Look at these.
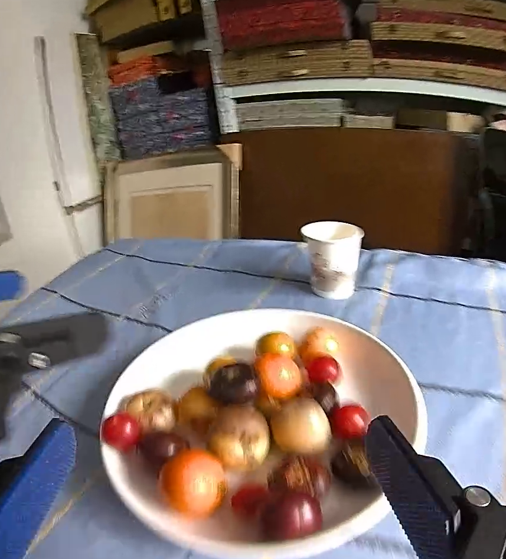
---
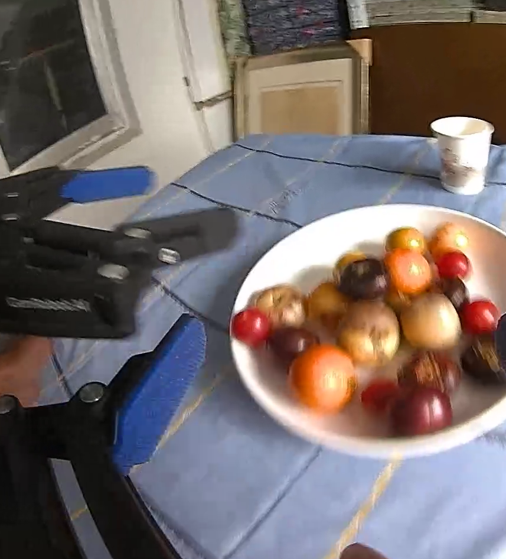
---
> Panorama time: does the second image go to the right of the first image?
No
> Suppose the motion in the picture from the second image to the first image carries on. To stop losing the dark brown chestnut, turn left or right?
Left
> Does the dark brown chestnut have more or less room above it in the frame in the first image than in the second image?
More
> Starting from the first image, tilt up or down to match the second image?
Down
